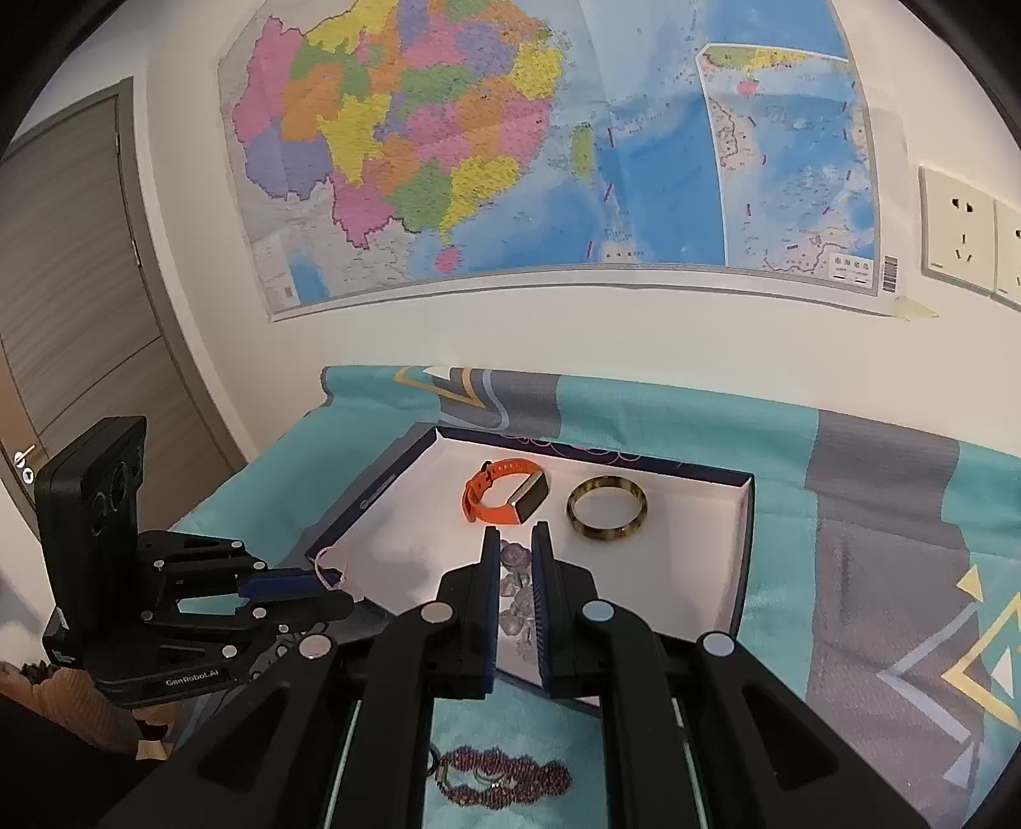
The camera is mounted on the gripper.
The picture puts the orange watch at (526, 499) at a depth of 0.29 m.
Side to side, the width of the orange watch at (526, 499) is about 0.07 m.
